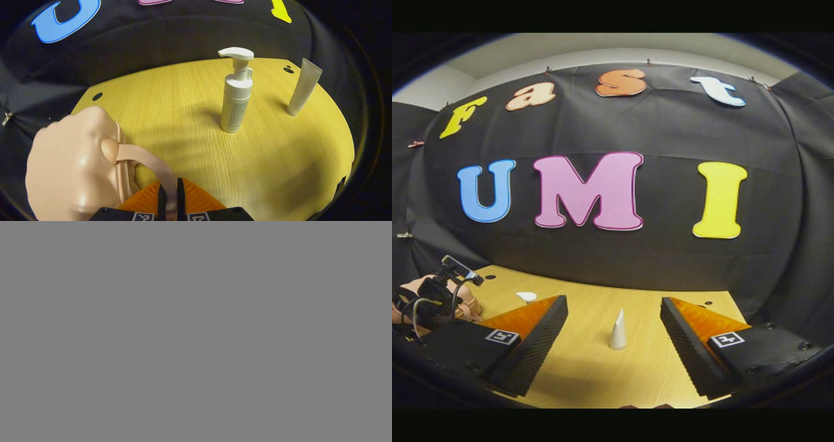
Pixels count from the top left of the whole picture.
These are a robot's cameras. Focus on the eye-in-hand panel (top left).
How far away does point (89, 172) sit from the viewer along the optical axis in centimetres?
7.9

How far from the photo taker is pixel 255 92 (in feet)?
1.142

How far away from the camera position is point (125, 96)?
0.394 meters

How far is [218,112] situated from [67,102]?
2.476 feet

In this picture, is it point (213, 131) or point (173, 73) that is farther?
point (173, 73)

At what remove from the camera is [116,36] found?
310 mm

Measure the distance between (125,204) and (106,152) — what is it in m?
0.069

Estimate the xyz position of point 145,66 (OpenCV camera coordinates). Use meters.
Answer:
(-0.198, -0.205, 0.476)

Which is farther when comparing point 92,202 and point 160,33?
point 160,33

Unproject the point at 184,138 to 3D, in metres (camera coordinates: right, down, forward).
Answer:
(-0.023, 0.065, 0.263)

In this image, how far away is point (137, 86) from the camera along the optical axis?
426mm

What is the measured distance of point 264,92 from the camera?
1.129ft

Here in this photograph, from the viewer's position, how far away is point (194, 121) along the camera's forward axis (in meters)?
0.295

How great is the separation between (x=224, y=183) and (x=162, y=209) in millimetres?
152

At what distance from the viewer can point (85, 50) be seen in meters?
0.301

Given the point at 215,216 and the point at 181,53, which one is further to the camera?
the point at 181,53

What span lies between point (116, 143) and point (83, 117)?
0.201 feet

